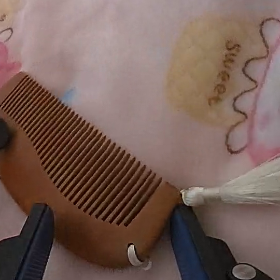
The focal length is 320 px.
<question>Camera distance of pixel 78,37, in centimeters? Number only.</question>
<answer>15.7</answer>
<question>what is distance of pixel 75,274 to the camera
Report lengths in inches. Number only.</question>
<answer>4.5</answer>
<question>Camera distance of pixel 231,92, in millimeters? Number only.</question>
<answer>112</answer>
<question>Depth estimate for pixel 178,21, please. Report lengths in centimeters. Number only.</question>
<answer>12.9</answer>
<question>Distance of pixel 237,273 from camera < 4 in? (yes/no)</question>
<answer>yes</answer>
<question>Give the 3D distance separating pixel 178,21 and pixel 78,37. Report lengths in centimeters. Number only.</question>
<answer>5.6</answer>
